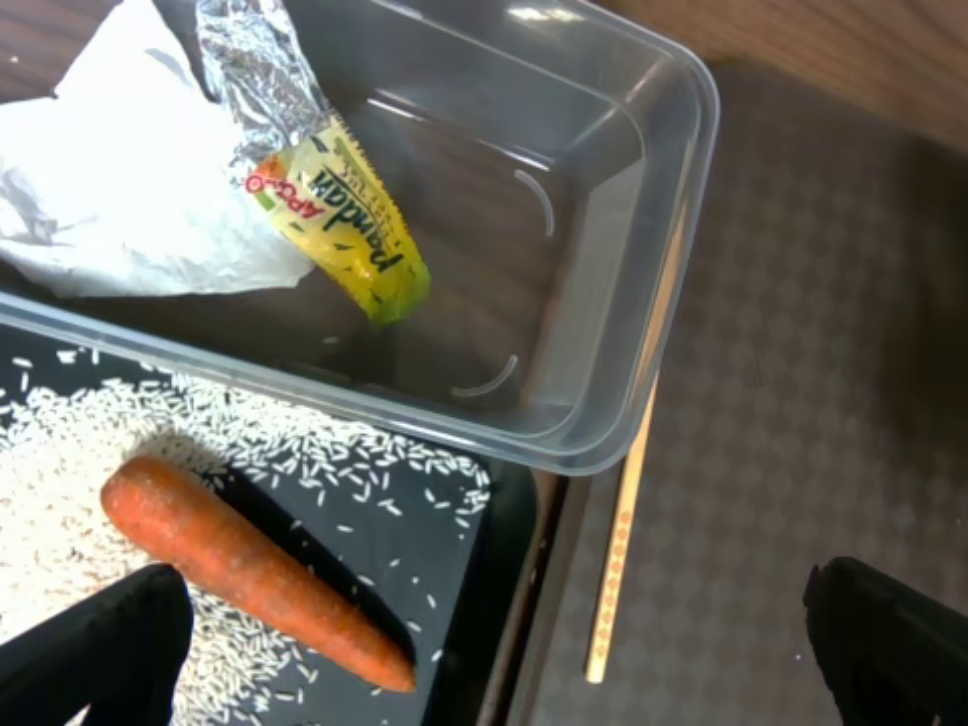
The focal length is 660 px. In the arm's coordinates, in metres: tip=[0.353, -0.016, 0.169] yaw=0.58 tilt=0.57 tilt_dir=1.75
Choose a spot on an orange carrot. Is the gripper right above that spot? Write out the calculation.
Orange carrot: at (188, 531)
Spot straight below the gripper: (393, 473)
Gap right in the image: about -0.071 m
Gap up in the image: about -0.017 m
Image right, in the arm's axes = (cos(yaw), sin(yaw)) = (cos(0.58), sin(0.58)) = (0.836, 0.548)
Image up, in the arm's axes = (-sin(yaw), cos(yaw)) = (-0.548, 0.836)
Move = gap right * image right + gap up * image up = -0.071 * (0.836, 0.548) + (-0.017) * (-0.548, 0.836) = (-0.050, -0.053) m
Goal = tip + move = (0.353, -0.016) + (-0.050, -0.053) = (0.303, -0.069) m
Distance to move = sqrt((-0.050)^2 + (-0.053)^2) = 0.073 m
Lined up (within 0.02 m)? 0.073 >= 0.02, so no
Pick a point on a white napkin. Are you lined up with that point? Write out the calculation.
White napkin: at (81, 172)
Spot straight below the gripper: (393, 473)
Gap right in the image: about -0.114 m
Gap up in the image: about 0.108 m
Image right, in the arm's axes = (cos(yaw), sin(yaw)) = (cos(0.58), sin(0.58)) = (0.836, 0.548)
Image up, in the arm's axes = (-sin(yaw), cos(yaw)) = (-0.548, 0.836)
Move = gap right * image right + gap up * image up = -0.114 * (0.836, 0.548) + 0.108 * (-0.548, 0.836) = (-0.154, 0.028) m
Goal = tip + move = (0.353, -0.016) + (-0.154, 0.028) = (0.199, 0.012) m
Distance to move = sqrt((-0.154)^2 + 0.028^2) = 0.157 m
Lined up (within 0.02 m)? 0.157 >= 0.02, so no
